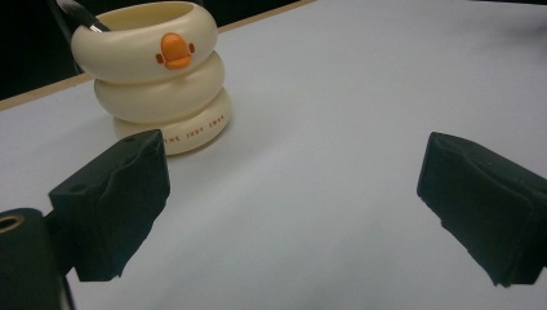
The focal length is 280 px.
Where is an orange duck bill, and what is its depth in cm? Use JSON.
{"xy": [173, 52], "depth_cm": 17.9}
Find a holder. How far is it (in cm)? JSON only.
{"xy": [155, 74], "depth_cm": 18.6}
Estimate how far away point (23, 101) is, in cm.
38.0
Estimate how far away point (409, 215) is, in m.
0.17
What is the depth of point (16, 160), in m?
0.25
